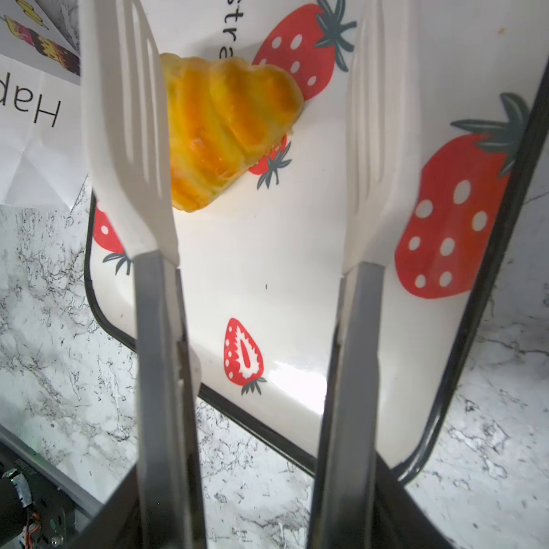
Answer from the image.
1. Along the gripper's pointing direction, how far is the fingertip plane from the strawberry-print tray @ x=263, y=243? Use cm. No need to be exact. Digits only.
11
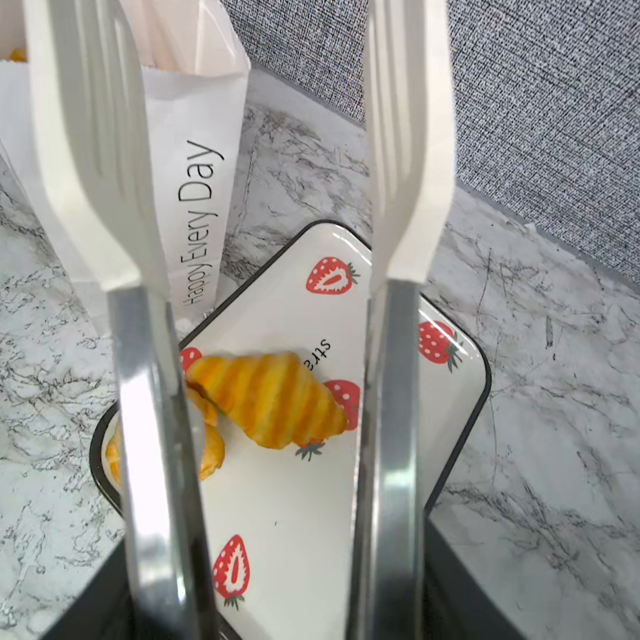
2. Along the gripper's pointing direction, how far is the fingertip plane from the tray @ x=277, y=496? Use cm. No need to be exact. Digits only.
17
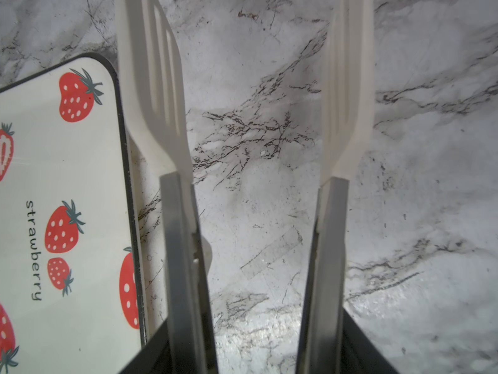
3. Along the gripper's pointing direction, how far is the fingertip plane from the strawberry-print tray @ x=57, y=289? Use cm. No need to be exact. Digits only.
9
